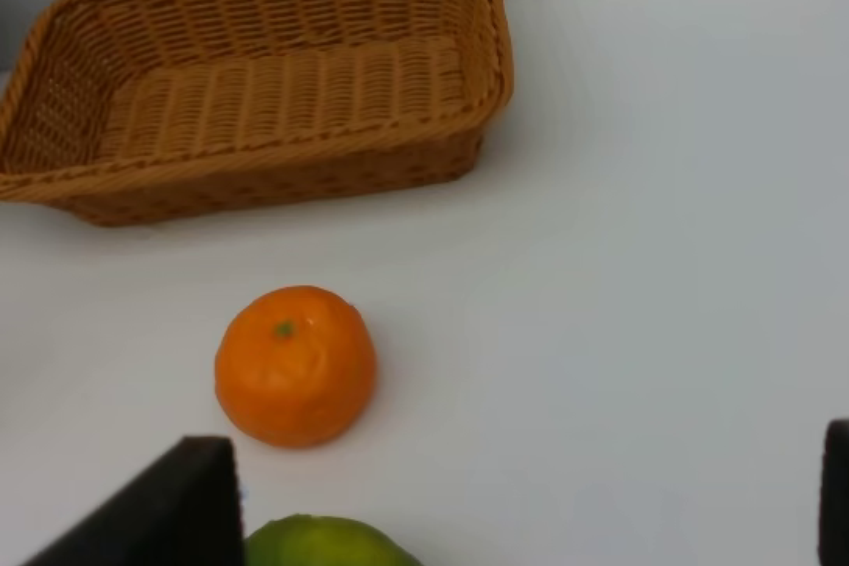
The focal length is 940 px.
If the gripper has to reach the green citrus located at x=337, y=562, which way should it move vertically in the image, up or down?
=> down
camera frame: the location of the green citrus located at x=337, y=562 relative to the orange located at x=295, y=367, as left/right, up/down, forward/back distances? [inches] A rough figure will do.
=> right: 1in / down: 2in / back: 3in
